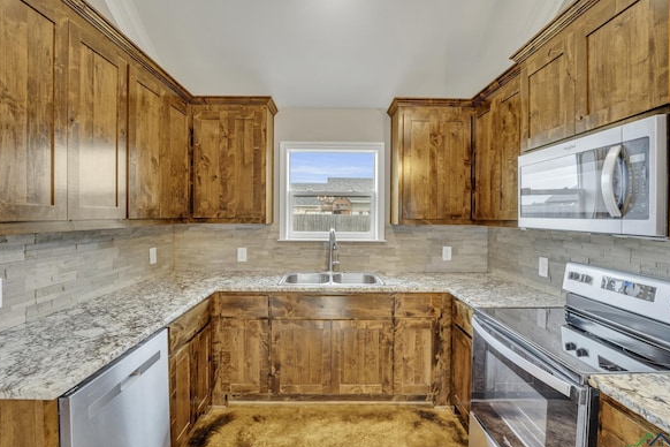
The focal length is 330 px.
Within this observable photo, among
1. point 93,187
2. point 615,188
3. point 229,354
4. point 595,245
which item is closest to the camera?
point 615,188

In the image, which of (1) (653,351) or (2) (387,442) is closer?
(1) (653,351)

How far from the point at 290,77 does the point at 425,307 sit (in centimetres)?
213

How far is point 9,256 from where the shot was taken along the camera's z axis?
1.48 m

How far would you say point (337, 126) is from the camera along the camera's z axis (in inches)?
120

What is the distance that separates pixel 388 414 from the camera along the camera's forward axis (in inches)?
92.8

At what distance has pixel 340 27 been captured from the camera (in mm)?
2400

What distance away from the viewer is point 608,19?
1.33m

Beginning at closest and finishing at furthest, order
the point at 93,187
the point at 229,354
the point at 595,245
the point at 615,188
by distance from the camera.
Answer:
the point at 615,188
the point at 93,187
the point at 595,245
the point at 229,354

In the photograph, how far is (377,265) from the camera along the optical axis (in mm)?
3047

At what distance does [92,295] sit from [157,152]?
3.17ft

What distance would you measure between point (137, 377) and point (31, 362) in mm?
368

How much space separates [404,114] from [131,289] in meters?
2.44

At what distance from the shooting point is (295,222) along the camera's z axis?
3.13 m

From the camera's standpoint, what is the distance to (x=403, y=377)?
7.93ft

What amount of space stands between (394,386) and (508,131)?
1955 mm

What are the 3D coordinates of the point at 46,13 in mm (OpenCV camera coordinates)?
(-1118, -815, 1248)

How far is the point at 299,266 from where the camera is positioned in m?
3.02

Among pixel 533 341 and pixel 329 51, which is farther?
pixel 329 51

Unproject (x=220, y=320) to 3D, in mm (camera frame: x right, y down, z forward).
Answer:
(-825, 698, 2366)

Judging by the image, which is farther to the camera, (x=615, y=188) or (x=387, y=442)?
(x=387, y=442)

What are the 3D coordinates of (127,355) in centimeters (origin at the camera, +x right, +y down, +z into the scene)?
(-85, 54, 134)

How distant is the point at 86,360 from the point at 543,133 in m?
2.27
